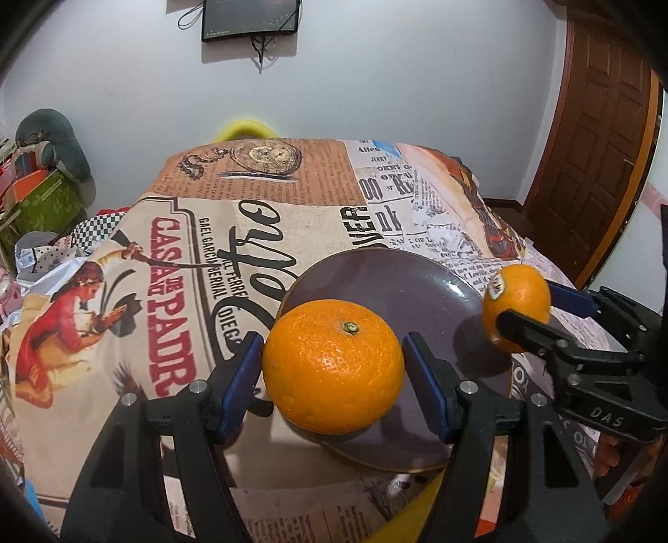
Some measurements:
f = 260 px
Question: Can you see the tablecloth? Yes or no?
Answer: yes

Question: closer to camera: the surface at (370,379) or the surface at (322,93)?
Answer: the surface at (370,379)

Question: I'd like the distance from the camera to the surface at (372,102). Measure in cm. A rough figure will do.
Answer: approx. 105 cm

